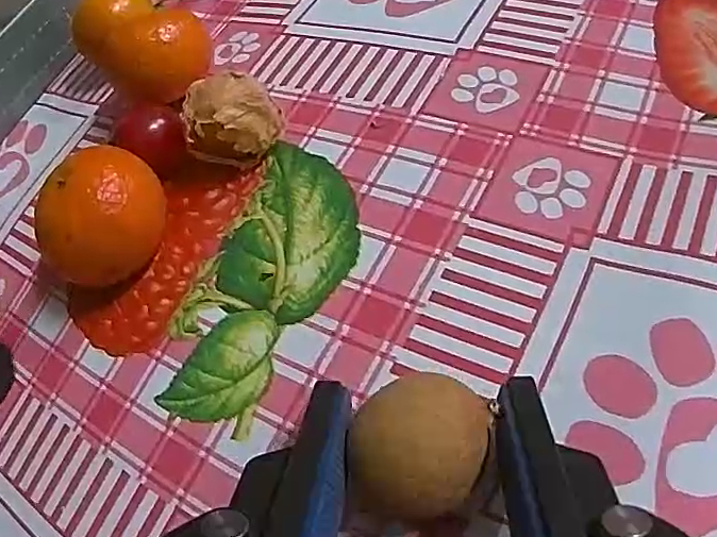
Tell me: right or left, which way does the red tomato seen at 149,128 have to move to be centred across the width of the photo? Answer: right
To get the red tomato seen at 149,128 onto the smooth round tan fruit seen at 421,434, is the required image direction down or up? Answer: down
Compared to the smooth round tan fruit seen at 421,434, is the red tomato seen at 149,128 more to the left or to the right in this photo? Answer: left
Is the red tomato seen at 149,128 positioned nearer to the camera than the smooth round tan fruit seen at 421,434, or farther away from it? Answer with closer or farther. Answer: farther
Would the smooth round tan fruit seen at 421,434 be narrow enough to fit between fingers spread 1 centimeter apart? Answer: no
